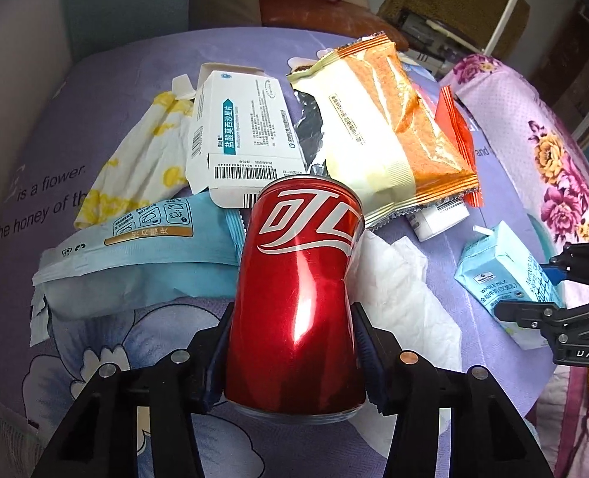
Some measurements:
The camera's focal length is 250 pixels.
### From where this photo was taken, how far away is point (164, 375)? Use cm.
6.2 centimetres

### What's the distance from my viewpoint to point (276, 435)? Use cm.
10.1 centimetres

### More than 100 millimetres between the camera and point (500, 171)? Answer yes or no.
yes

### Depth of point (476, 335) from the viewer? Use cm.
14.7 centimetres

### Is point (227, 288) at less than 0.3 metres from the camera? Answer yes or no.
yes

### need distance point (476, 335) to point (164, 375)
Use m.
0.200 metres

